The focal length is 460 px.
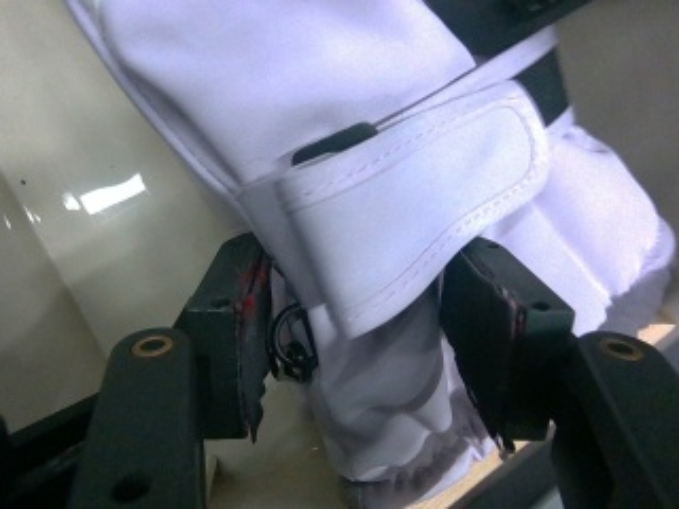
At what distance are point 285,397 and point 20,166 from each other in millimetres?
118

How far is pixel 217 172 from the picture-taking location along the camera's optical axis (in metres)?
0.075

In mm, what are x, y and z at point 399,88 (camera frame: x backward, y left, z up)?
(-79, -10, 28)

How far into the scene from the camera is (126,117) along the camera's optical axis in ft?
0.513

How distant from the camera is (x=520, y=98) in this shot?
0.283ft

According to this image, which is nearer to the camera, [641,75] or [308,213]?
[308,213]

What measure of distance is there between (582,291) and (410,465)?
0.056 m

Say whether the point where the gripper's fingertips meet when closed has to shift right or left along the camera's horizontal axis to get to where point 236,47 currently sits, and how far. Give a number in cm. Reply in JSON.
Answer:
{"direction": "left", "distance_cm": 2.0}

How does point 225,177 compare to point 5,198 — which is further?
point 5,198

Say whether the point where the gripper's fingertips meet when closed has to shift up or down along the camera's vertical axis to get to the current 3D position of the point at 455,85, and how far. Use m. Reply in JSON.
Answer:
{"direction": "up", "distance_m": 0.037}

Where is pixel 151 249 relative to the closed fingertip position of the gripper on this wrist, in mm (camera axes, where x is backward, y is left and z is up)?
(-39, 67, 9)

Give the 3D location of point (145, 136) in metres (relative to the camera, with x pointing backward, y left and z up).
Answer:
(-0.157, 0.068, 0.041)

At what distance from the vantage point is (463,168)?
0.081 metres

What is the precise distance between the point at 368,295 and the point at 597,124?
0.384 ft

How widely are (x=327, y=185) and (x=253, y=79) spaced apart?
2.1cm

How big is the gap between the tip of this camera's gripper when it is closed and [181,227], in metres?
0.073

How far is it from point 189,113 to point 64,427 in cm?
4.9

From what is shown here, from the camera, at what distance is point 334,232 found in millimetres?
72

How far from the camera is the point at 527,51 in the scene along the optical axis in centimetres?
9.2

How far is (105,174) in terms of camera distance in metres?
0.152

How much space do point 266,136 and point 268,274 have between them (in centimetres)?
2.8

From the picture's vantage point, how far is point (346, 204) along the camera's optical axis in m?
0.072

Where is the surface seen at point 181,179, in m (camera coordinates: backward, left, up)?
(-0.157, 0.055, 0.026)

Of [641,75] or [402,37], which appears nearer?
[402,37]

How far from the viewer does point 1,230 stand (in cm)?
13.1
